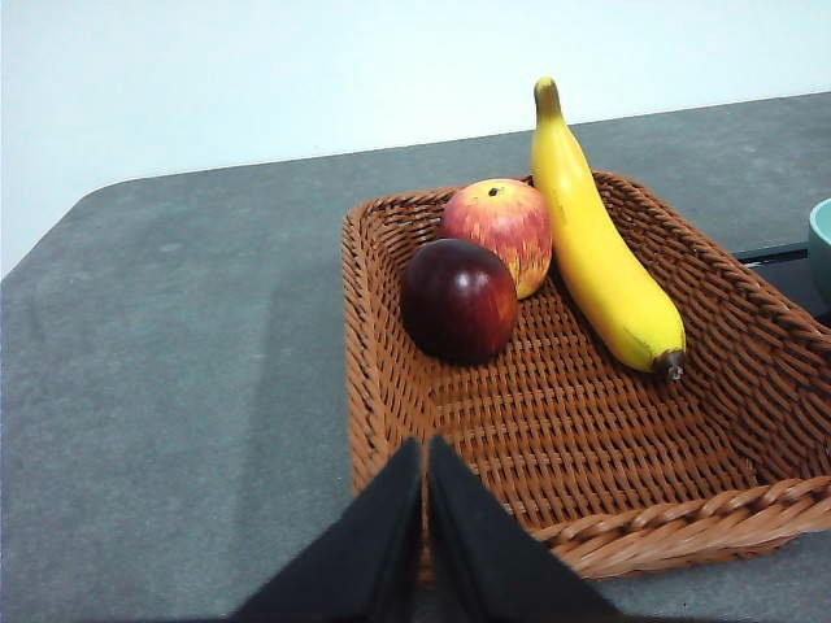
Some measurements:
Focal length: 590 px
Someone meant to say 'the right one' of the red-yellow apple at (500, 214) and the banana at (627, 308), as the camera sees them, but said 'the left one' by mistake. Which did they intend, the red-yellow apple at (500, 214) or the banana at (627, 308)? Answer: the banana
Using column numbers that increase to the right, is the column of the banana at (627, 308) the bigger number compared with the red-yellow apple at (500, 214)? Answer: yes
